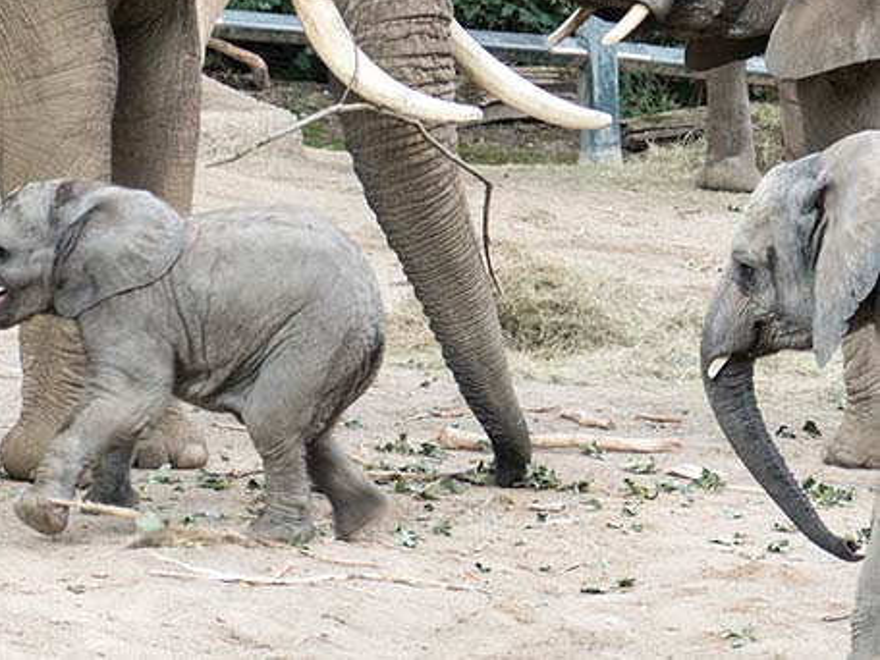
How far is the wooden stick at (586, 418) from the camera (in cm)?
1579.7
